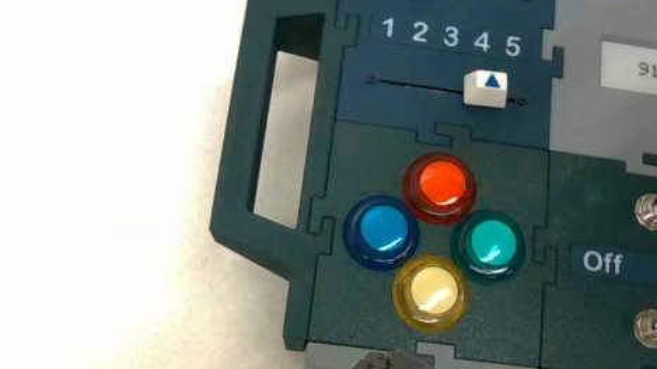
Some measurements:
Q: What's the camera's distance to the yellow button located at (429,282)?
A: 0.252 meters
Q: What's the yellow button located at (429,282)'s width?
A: 0.032 meters
